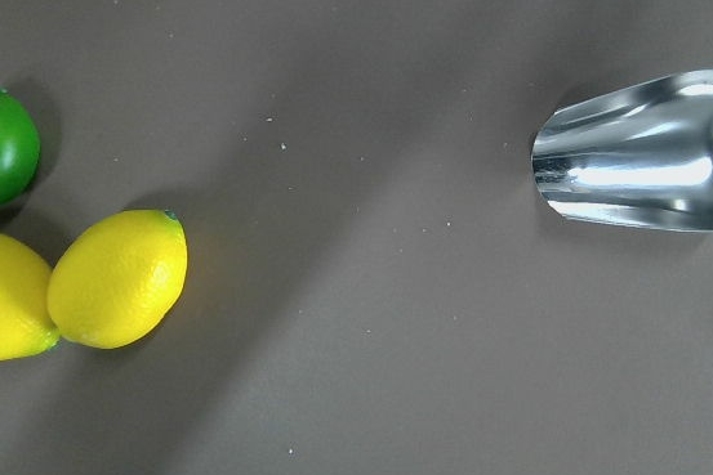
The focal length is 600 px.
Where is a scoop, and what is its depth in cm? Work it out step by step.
Pixel: (694, 149)
Endpoints: (678, 74), (678, 229)
Span in pixels = 229 − 74 = 155 px
Real span ≈ 9.5 cm
Distance = focal length × real span / span in pixels = 600 × 9.5 / 155 = 36.8 cm
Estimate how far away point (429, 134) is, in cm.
38.5
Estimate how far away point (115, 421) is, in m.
0.386
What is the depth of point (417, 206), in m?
0.386
